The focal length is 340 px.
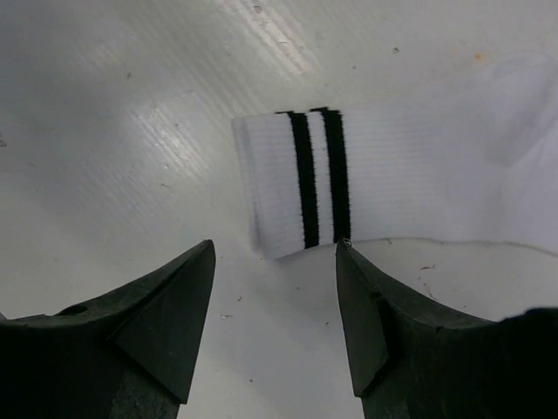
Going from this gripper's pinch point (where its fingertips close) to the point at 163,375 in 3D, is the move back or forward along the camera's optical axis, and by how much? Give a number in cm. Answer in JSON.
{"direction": "back", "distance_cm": 6.0}

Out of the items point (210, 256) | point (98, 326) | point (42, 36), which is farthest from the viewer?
point (42, 36)

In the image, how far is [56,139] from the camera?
0.626 ft

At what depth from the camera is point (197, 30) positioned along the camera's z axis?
0.582ft

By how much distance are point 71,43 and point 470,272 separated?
258mm

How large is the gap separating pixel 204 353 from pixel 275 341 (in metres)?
0.047

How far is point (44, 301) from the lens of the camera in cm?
21.2

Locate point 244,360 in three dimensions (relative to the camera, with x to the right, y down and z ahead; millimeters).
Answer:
(-27, 98, 218)

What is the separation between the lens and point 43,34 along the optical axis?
179 mm

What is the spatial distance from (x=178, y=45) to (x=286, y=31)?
5.7 cm

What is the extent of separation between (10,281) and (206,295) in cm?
15.9

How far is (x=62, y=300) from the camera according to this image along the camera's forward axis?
8.33 inches

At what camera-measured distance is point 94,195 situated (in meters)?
0.197

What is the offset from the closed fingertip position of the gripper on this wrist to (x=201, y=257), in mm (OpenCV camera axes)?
(-26, 0, -23)

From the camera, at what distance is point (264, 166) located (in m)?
0.192

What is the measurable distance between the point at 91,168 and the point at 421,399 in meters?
0.198

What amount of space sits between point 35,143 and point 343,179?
0.576 ft

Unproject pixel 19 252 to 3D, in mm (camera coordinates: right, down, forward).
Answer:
(-162, 27, 206)

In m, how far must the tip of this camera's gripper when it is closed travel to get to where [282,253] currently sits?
0.054

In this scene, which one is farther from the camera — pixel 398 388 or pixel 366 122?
pixel 366 122

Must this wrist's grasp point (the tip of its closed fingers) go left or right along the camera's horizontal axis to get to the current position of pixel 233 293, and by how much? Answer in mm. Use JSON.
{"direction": "left", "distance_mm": 27}

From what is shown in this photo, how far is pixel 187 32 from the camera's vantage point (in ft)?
0.583

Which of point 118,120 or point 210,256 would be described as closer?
point 210,256

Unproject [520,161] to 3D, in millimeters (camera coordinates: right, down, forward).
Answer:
(130, -26, 188)

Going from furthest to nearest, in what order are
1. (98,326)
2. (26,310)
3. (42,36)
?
(26,310) → (42,36) → (98,326)

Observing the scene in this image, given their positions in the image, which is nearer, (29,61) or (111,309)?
(111,309)

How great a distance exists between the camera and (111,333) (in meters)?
0.063
